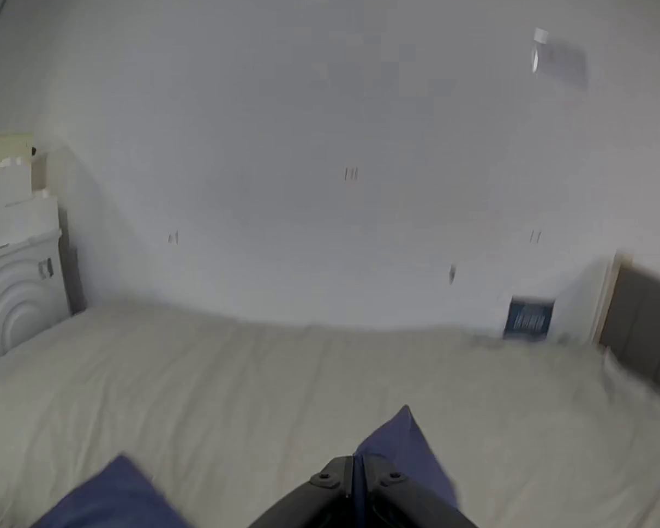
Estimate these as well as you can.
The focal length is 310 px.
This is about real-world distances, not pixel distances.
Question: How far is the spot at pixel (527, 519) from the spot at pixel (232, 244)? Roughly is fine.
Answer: 106 cm

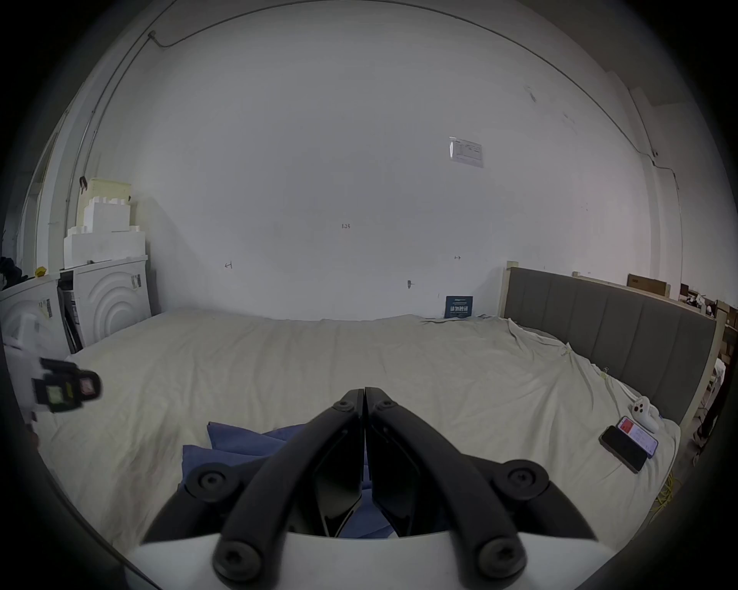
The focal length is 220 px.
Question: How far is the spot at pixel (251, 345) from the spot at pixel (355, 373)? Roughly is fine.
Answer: 39 cm

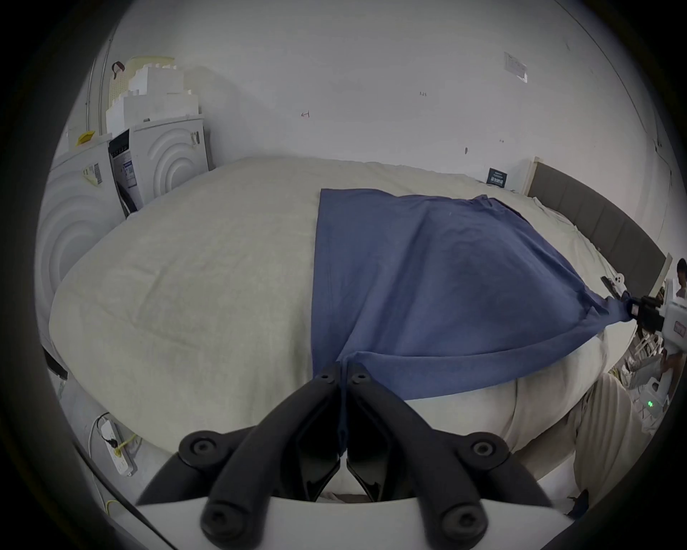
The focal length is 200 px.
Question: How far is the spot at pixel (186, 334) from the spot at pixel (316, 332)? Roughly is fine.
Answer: 14 cm

